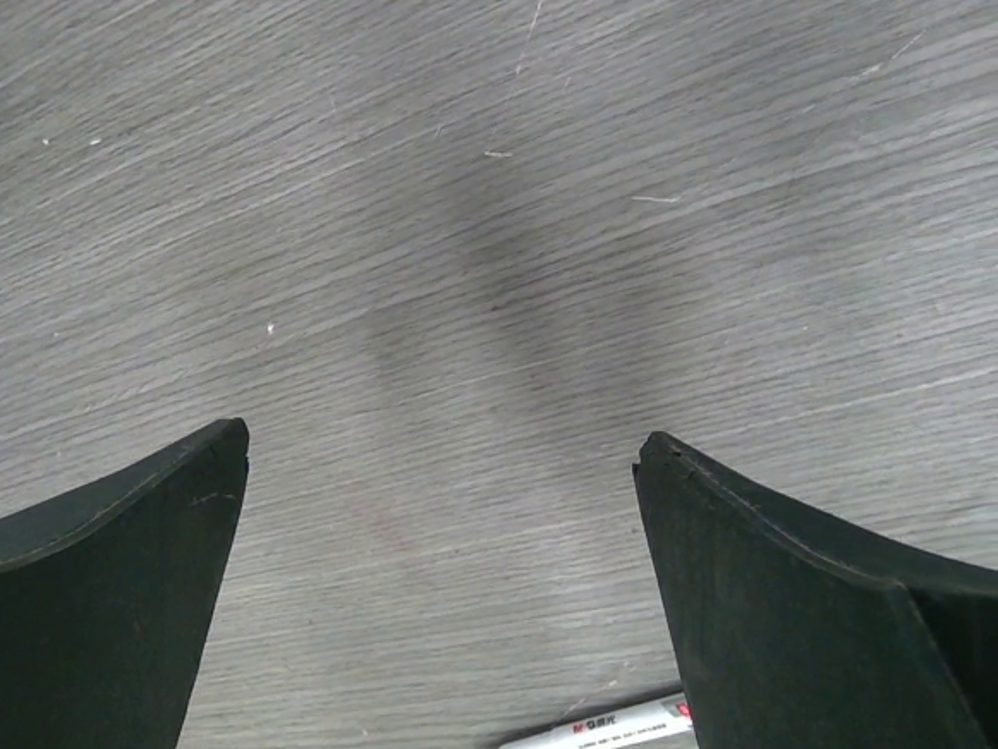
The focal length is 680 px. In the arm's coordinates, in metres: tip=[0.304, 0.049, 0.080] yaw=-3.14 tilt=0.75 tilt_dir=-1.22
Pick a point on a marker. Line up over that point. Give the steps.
Marker: at (645, 722)
Where the gripper would land: (503, 382)
Offset right in the image ≈ 0.050 m
Offset up in the image ≈ -0.105 m
Image right, in the arm's axes = (cos(yaw), sin(yaw)) = (cos(-3.14), sin(-3.14)) = (-1.000, -0.002)
Image up, in the arm's axes = (-sin(yaw), cos(yaw)) = (0.002, -1.000)
Move = offset right * image right + offset up * image up = 0.050 * (-1.000, -0.002) + (-0.105) * (0.002, -1.000) = (-0.050, 0.105) m
New position = tip + move = (0.304, 0.049) + (-0.050, 0.105) = (0.254, 0.154) m
Distance to move = sqrt((-0.050)^2 + 0.105^2) = 0.116 m
Lined up already (within 0.02 m)? 0.116 >= 0.02, so no
